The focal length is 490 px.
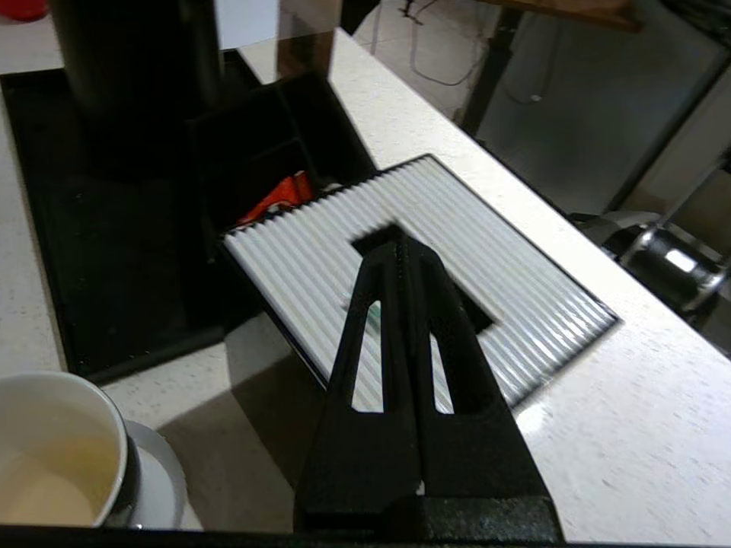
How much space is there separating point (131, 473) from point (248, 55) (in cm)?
52.4

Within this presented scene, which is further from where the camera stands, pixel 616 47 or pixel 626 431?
pixel 616 47

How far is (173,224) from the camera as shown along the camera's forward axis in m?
0.403

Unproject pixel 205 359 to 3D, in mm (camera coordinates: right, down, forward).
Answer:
(-111, 59, 338)

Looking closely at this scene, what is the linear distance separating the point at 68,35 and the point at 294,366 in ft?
1.033

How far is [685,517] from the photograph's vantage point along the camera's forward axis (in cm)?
31.8

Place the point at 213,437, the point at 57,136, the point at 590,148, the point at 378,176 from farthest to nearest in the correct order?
the point at 590,148, the point at 57,136, the point at 213,437, the point at 378,176

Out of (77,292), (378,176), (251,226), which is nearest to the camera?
(251,226)

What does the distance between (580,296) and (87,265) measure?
0.338 m

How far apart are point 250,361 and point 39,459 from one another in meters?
0.124

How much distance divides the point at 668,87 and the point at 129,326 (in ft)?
4.661

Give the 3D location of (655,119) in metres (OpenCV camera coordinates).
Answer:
(0.781, -0.415, 1.316)

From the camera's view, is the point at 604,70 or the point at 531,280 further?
the point at 604,70

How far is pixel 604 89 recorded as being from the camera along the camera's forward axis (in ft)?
4.592

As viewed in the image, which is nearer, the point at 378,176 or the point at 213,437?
the point at 378,176

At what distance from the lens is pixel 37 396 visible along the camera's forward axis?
22.2 centimetres

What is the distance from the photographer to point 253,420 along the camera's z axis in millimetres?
307

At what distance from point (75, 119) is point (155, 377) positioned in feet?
0.958

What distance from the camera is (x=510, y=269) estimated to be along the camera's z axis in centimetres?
22.7

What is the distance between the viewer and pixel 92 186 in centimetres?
41.3

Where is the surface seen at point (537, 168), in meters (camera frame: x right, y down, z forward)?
(0.592, -0.364, 1.692)

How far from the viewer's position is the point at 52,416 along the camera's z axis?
23.2 cm

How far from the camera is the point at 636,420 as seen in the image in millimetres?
359
